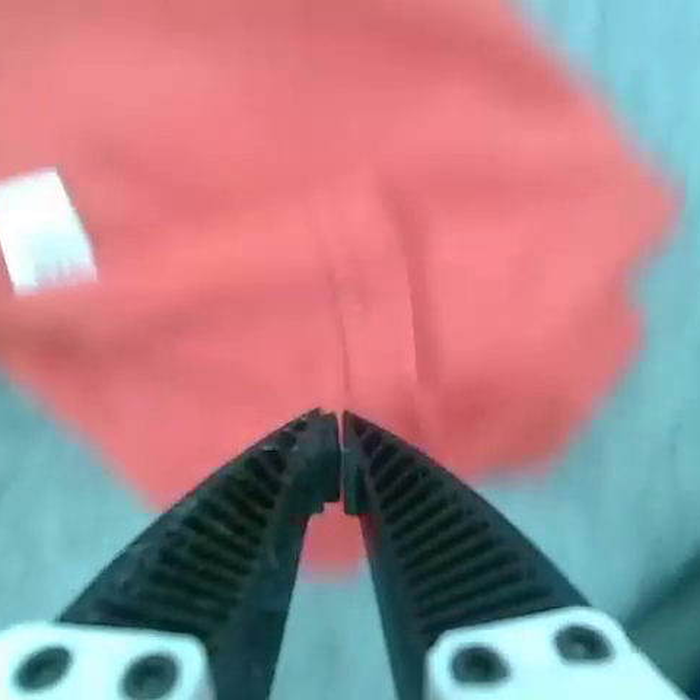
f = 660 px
The real width of the small white label is roughly 21 mm.
Along the camera's viewing axis, the small white label is 159 mm out.
